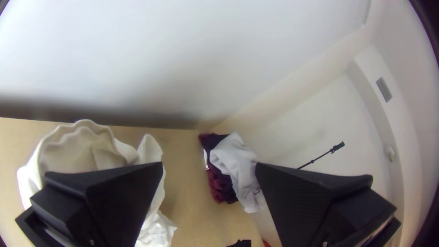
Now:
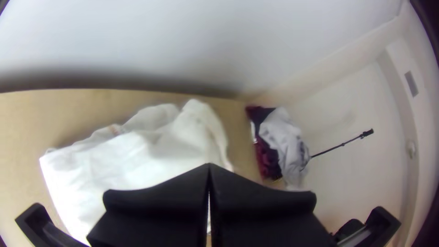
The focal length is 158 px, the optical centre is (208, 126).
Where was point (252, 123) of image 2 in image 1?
[204, 150]
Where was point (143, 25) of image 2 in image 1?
[96, 65]
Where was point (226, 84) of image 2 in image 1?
[182, 114]
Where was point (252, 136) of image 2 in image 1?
[204, 163]
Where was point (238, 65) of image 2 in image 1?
[190, 95]
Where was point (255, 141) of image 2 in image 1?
[207, 167]
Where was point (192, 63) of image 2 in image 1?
[144, 97]
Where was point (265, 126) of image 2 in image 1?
[214, 153]
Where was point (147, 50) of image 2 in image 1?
[102, 86]
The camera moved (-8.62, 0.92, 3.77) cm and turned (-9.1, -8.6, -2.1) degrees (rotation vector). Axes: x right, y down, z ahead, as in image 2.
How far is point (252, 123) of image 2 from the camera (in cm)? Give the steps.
In image 1: (204, 150)
Lens distortion: small
With the camera's turn undone = (204, 150) rotated by (9.1, 8.6, 2.1) degrees = (227, 125)
Shift in x = 227 − 252 = -25 px
Pixels from centre = 227 − 208 = 19 px
Depth = (focal length × move right − pixels from centre × move ahead) ÷ shift = (158 × (-8.62) − 19 × 3.77) ÷ (-25) = (-1361.96 − 71.63) ÷ (-25) = -1433.59 ÷ (-25) = 57.3 cm
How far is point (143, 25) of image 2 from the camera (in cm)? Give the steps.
In image 1: (96, 65)
Lens distortion: too large to triangulate
Estimated depth ≈ 26.7 cm
